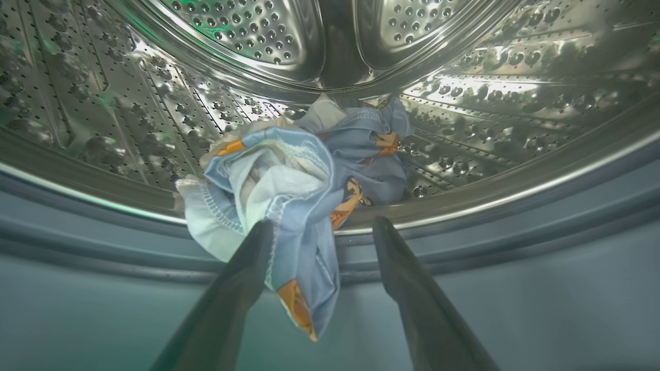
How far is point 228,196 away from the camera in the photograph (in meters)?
0.122

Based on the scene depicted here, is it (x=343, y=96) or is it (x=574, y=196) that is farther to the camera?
(x=343, y=96)

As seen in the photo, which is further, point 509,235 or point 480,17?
point 480,17

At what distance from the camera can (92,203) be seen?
117 mm

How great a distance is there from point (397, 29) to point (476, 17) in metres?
0.092

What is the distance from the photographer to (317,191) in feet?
0.368

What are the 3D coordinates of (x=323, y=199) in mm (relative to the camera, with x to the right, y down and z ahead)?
(-3, 0, 113)

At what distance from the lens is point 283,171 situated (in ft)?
0.368

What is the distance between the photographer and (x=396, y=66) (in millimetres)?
355

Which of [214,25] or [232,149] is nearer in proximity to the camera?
[232,149]

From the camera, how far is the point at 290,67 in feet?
1.168

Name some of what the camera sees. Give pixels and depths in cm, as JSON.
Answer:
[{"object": "grey gasket", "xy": [518, 234], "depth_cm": 11.8}]

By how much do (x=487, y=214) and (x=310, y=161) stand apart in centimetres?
9.2

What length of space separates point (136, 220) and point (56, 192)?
0.033 m

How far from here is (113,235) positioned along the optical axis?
0.119 metres

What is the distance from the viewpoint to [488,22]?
0.280 m

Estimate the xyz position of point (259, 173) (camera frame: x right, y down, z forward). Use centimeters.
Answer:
(-3.2, -1.2, 11.5)

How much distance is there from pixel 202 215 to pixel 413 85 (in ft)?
1.040
